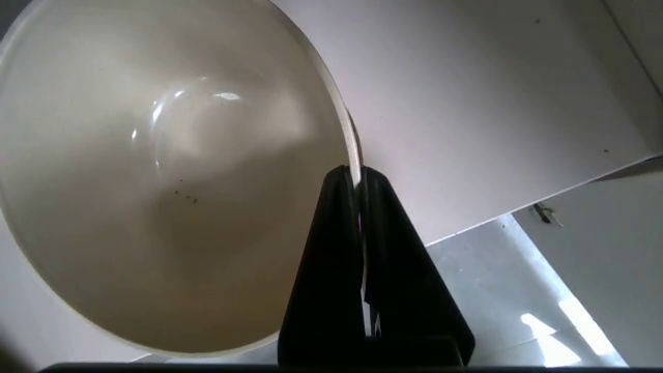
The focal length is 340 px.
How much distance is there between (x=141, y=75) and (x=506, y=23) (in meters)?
0.22

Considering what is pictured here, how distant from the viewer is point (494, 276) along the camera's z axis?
57.4 centimetres

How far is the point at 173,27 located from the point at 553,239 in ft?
1.34

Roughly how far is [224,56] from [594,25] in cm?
20.1

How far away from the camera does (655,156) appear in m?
0.18

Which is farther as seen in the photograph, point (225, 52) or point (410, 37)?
point (410, 37)

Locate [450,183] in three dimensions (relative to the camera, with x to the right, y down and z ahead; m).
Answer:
(0.075, -0.001, 0.212)

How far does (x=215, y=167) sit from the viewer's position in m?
0.20

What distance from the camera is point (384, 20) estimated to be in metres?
0.23

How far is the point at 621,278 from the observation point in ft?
0.92

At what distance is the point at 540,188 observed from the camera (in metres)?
0.20

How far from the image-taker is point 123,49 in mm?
167

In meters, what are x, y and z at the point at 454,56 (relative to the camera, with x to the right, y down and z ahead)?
(0.082, -0.085, 0.222)

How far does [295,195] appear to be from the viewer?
18.9 centimetres

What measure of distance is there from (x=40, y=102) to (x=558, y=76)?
27.8 centimetres

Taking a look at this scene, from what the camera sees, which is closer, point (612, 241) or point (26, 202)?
point (26, 202)
